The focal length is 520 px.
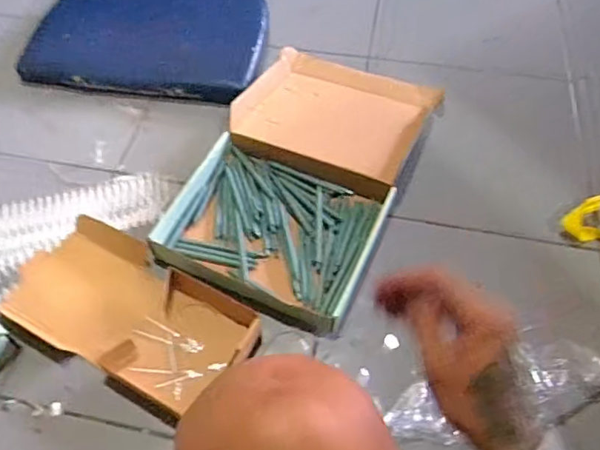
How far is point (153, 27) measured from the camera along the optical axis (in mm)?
1051

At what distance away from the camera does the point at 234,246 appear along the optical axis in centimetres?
79.3

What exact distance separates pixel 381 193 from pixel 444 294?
45.7 centimetres

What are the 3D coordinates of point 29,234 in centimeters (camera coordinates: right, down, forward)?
(-43.4, 1.6, 80.3)

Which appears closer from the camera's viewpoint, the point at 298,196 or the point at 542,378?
the point at 542,378

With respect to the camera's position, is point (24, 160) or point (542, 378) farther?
point (24, 160)

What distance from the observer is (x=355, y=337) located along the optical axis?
2.375 feet

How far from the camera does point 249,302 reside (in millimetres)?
748

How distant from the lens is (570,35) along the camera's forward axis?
108.8cm

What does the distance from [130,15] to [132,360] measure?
2.420 ft

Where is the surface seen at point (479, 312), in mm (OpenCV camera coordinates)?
(121, 59, 360)

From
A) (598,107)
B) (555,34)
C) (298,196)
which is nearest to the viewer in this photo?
(298,196)

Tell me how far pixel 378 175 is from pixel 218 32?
473 mm

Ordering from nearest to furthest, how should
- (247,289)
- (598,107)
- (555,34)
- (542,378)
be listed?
1. (542,378)
2. (247,289)
3. (598,107)
4. (555,34)

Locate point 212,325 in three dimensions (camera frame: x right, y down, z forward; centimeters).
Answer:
(-12.4, 14.0, 72.0)

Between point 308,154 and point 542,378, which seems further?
point 308,154

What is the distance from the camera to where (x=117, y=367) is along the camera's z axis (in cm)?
69.1

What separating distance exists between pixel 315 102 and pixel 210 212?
0.958 ft

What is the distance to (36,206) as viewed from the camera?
2.750 ft

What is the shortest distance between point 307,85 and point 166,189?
1.087 feet

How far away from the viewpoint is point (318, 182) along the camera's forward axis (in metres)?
0.85

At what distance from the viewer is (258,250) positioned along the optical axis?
0.79 meters

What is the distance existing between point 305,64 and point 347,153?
26.0 centimetres
